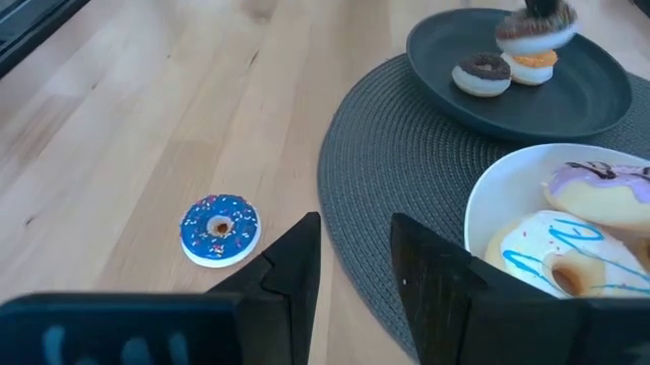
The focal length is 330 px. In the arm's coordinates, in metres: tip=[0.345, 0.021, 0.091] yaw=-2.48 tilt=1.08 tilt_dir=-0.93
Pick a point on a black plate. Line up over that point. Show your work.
Black plate: at (567, 110)
Going straight down, the gripper lands at: (338, 331)
Offset right in the picture ~ 0.202 m
Offset up in the picture ~ 0.178 m
Picture right, in the arm's axes = (cos(yaw), sin(yaw)) = (cos(-2.48), sin(-2.48)) = (-0.789, -0.614)
Picture up, in the arm's axes = (-sin(yaw), cos(yaw)) = (0.614, -0.789)
Move = offset right * picture right + offset up * picture up = 0.202 * (-0.789, -0.614) + 0.178 * (0.614, -0.789) = (-0.050, -0.264) m
Target = tip + move = (0.345, 0.021) + (-0.050, -0.264) = (0.295, -0.243) m
Distance to move = sqrt((-0.050)**2 + (-0.264)**2) = 0.269 m
Lined up before moving (within 0.02 m)? 0.269 >= 0.02, so no
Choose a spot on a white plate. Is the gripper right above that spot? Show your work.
White plate: at (506, 197)
Going straight down, the gripper lands at: (338, 331)
Offset right in the picture ~ 0.118 m
Offset up in the picture ~ 0.086 m
Picture right, in the arm's axes = (cos(yaw), sin(yaw)) = (cos(-2.48), sin(-2.48)) = (-0.789, -0.614)
Picture up, in the arm's axes = (-sin(yaw), cos(yaw)) = (0.614, -0.789)
Move = offset right * picture right + offset up * picture up = 0.118 * (-0.789, -0.614) + 0.086 * (0.614, -0.789) = (-0.040, -0.140) m
Target = tip + move = (0.345, 0.021) + (-0.040, -0.140) = (0.305, -0.119) m
Distance to move = sqrt((-0.040)**2 + (-0.140)**2) = 0.146 m
Lined up (within 0.02 m)? 0.146 >= 0.02, so no
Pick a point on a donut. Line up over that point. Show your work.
Donut: at (219, 223)
Going straight down, the gripper lands at: (338, 331)
Offset right in the picture ~ -0.073 m
Offset up in the picture ~ 0.058 m
Picture right, in the arm's axes = (cos(yaw), sin(yaw)) = (cos(-2.48), sin(-2.48)) = (-0.789, -0.614)
Picture up, in the arm's axes = (-sin(yaw), cos(yaw)) = (0.614, -0.789)
Move = offset right * picture right + offset up * picture up = -0.073 * (-0.789, -0.614) + 0.058 * (0.614, -0.789) = (0.093, -0.001) m
Target = tip + move = (0.345, 0.021) + (0.093, -0.001) = (0.438, 0.020) m
Distance to move = sqrt(0.093**2 + (-0.001)**2) = 0.093 m
Lined up before moving (within 0.02 m)? 0.093 >= 0.02, so no
